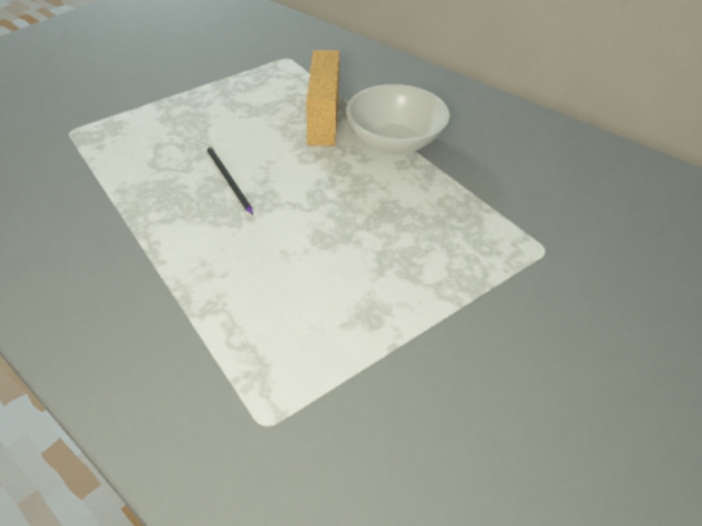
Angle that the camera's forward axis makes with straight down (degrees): 42°
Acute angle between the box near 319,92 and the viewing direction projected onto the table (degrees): 1°
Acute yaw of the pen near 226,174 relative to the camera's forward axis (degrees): 33°
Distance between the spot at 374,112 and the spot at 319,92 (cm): 8.0 cm
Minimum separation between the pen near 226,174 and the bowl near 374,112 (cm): 13.4 cm
